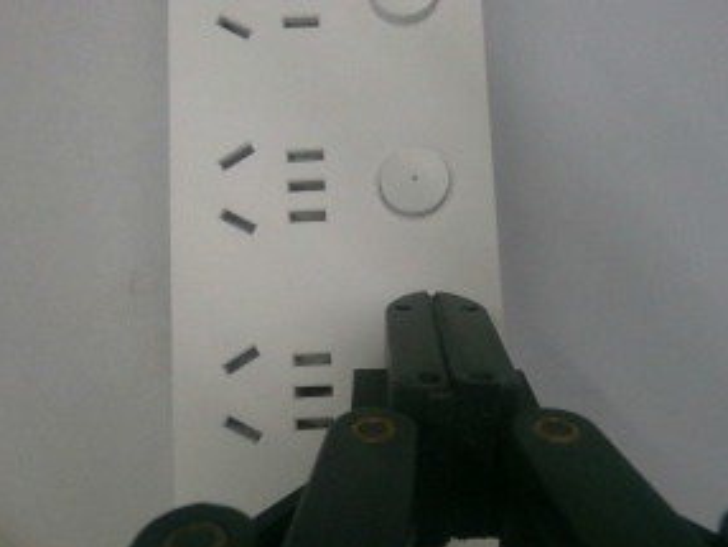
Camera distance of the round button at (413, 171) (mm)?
113
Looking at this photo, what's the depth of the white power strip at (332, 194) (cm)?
11.4
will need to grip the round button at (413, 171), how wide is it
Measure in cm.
1.4
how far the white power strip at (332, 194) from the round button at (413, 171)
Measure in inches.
0.7
